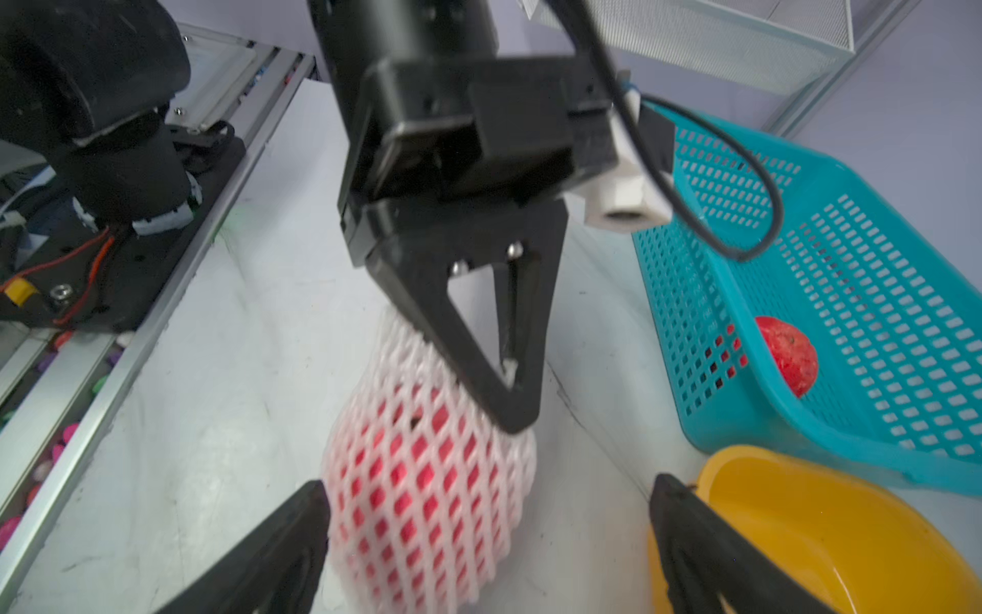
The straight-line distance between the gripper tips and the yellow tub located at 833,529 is 26.8 centimeters.
